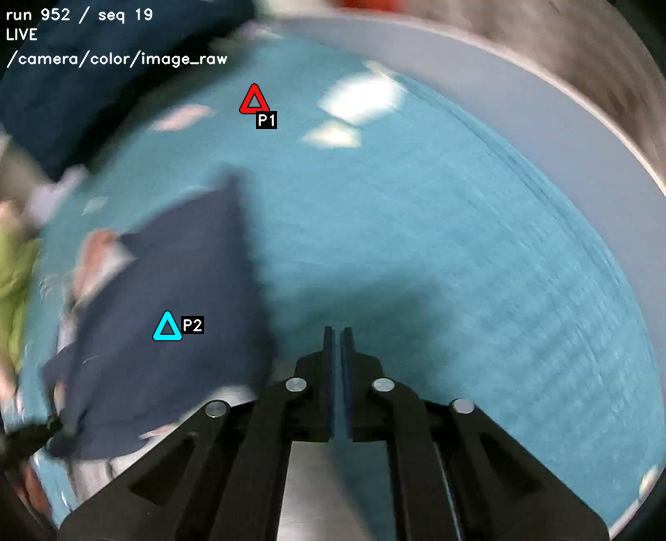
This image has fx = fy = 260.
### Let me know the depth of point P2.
around 6.6 inches

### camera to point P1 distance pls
around 12.0 inches

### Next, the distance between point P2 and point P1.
around 13.0 inches

